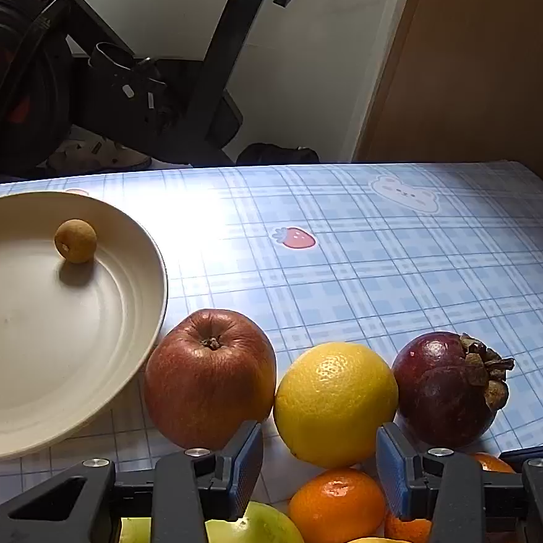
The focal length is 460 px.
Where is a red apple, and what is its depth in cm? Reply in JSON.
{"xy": [211, 371], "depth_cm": 17.9}
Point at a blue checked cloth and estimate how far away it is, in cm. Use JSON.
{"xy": [380, 256], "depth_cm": 34.0}
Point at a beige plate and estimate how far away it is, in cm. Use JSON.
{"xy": [39, 340], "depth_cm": 22.4}
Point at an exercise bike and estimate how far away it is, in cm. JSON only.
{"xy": [173, 111], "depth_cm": 85.8}
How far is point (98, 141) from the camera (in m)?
1.05
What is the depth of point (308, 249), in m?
0.33
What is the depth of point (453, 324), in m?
0.31
